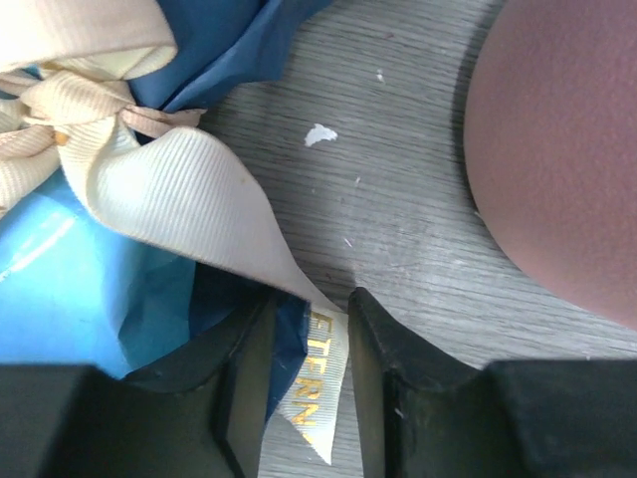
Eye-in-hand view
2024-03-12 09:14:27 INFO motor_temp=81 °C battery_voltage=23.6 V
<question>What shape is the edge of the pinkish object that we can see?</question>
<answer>Its visible edge is smoothly rounded.</answer>
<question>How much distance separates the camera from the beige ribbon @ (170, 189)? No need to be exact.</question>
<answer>approx. 0.10 metres</answer>
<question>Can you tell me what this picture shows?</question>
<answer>Dark gripper fingers are at the end of a cream ribbon with gold lettering, tied around something blue and shiny, on a grey wood-grain surface beside a rounded pink object.</answer>
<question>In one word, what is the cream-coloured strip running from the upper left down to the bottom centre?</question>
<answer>Ribbon</answer>
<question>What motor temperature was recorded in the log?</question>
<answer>The motor temperature was recorded as 81 °C.</answer>
